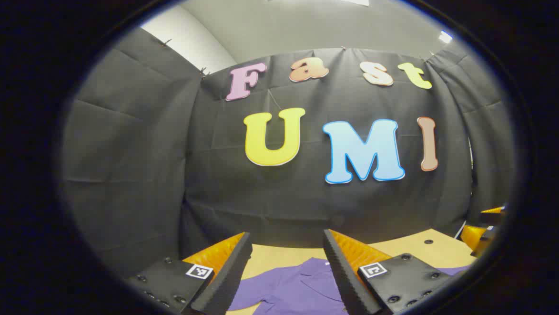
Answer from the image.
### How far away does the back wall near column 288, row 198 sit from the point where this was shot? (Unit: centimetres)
71.1 centimetres

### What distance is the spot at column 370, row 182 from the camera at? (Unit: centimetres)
58.7 centimetres

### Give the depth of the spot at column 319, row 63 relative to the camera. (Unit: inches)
32.2 inches

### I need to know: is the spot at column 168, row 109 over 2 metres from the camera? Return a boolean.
false

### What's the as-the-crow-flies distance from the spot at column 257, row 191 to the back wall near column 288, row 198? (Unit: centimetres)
16.9 centimetres

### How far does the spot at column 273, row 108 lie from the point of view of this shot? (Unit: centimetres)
85.4 centimetres

